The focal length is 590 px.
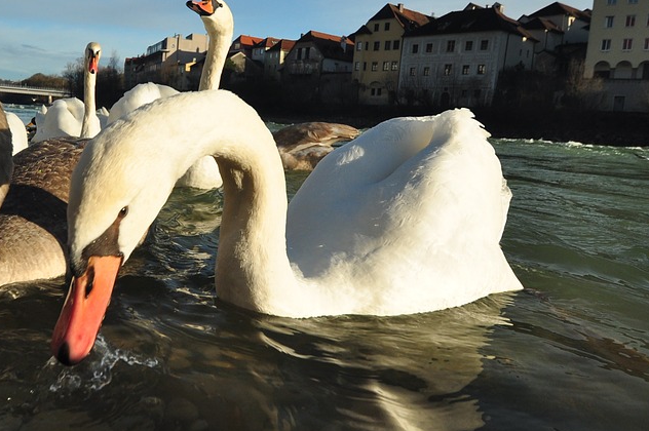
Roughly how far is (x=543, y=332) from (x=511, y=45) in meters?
58.4

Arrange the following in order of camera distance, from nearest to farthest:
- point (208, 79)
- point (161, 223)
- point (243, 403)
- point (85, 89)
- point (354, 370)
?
point (243, 403)
point (354, 370)
point (161, 223)
point (208, 79)
point (85, 89)

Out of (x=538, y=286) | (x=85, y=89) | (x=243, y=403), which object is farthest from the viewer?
(x=85, y=89)

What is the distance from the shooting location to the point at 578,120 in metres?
40.7

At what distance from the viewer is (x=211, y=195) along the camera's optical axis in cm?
761

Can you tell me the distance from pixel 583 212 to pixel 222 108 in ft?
22.5

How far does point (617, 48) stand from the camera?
182 ft

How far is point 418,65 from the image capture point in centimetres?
6185

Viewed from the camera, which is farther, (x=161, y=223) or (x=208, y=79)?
(x=208, y=79)

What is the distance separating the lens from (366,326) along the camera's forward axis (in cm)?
333

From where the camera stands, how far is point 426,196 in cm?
357

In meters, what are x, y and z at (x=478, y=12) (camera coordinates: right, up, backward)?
(14.32, 19.81, -60.15)

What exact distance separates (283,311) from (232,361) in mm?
477

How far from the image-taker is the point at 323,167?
15.6ft

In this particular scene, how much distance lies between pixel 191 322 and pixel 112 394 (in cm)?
87

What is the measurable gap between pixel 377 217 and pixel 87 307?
2021 millimetres

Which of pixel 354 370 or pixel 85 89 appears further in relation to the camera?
pixel 85 89

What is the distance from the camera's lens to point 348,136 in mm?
11792

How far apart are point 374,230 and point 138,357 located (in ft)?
5.00

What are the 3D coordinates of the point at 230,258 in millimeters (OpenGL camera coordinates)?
(-490, -213, -3010)

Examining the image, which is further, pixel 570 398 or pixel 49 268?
pixel 49 268

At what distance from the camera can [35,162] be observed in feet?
14.5

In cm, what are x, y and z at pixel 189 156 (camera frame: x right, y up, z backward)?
(-53, 23, -224)
